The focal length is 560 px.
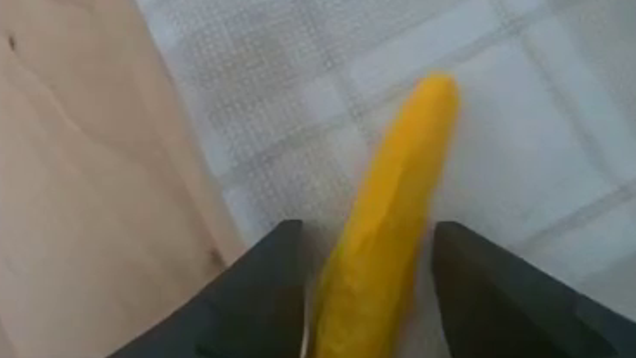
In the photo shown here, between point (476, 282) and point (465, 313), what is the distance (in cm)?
1.0

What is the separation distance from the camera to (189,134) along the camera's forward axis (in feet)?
0.387

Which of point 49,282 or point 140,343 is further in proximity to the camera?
point 49,282

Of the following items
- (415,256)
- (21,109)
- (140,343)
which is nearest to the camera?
(140,343)

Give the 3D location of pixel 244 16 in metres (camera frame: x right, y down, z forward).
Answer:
(-0.015, -0.034, 0.115)

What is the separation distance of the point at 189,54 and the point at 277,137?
0.084 feet

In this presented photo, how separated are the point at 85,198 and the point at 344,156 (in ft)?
0.186

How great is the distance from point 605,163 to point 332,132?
0.176 feet

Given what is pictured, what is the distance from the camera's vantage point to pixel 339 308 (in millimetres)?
94

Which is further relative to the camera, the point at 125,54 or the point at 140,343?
the point at 125,54

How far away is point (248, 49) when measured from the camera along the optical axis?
11.4 cm

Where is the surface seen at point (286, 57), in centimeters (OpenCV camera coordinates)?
(-0.6, -2.5, 11.3)

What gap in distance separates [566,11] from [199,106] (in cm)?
7.8

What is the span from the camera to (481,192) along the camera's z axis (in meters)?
0.109

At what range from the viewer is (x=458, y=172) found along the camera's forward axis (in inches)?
4.30

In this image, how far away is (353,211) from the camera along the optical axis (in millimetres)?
103

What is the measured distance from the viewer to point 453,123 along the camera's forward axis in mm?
109

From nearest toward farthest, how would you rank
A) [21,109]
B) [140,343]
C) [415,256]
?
1. [140,343]
2. [415,256]
3. [21,109]

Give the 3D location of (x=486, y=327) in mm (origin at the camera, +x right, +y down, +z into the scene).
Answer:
(26, 23, 86)

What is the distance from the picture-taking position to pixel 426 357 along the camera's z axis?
0.103 meters

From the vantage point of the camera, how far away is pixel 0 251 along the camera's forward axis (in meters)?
0.121

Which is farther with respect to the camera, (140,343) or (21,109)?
(21,109)

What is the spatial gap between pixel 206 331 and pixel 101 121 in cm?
7.3
